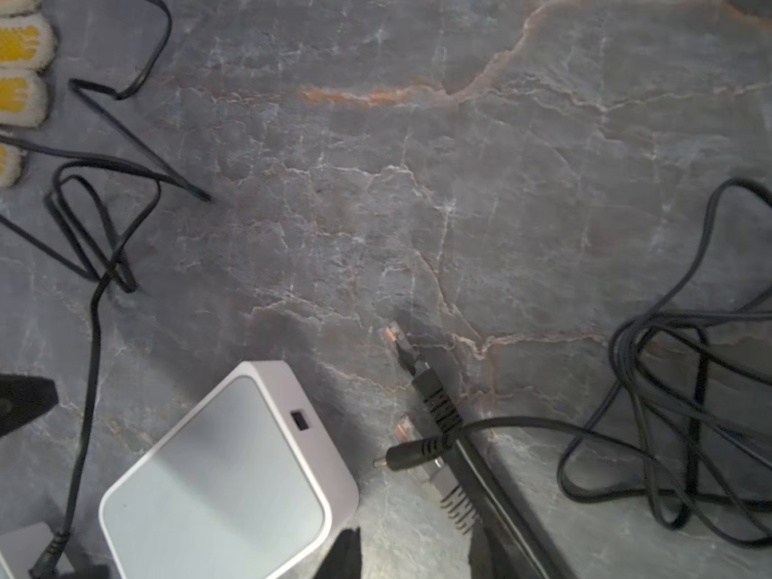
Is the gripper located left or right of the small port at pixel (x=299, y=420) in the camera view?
right
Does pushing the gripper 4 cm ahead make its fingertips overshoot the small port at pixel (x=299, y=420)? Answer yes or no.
No
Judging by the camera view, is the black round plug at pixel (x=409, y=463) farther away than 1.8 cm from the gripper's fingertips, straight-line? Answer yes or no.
Yes
